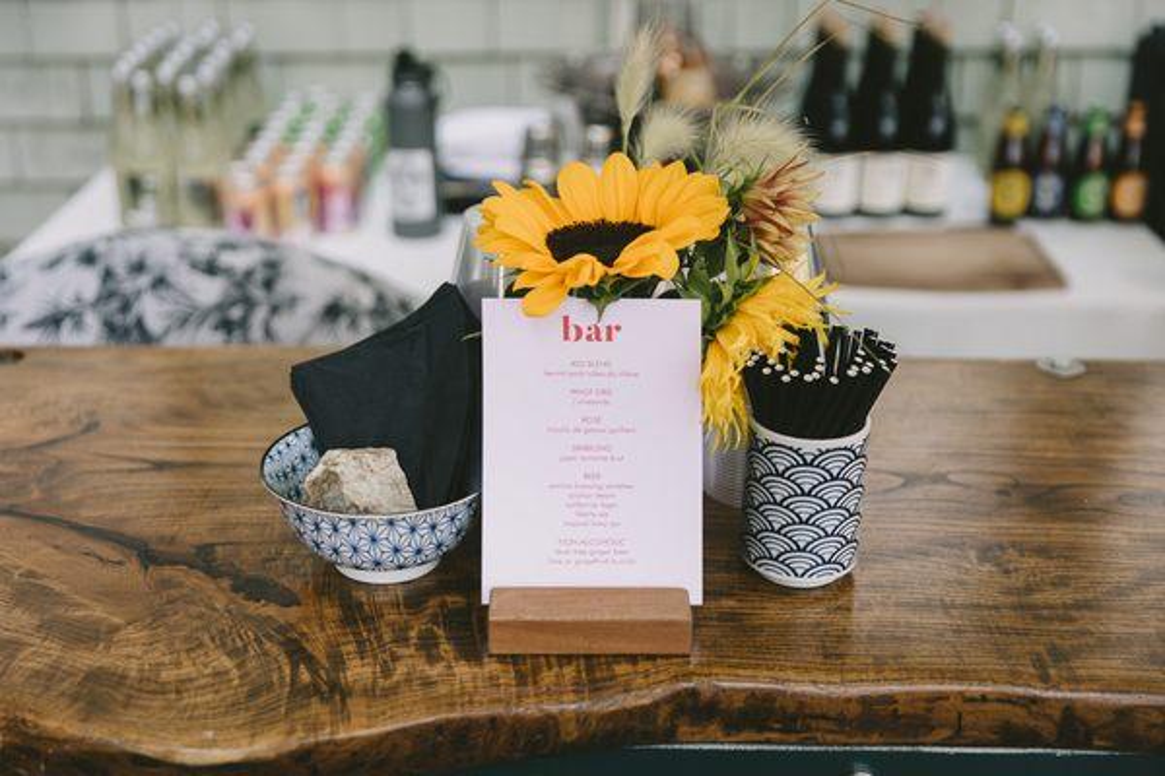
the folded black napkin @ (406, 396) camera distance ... 1.27 m
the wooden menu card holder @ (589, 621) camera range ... 1.20 m
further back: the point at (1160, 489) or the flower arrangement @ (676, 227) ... the point at (1160, 489)
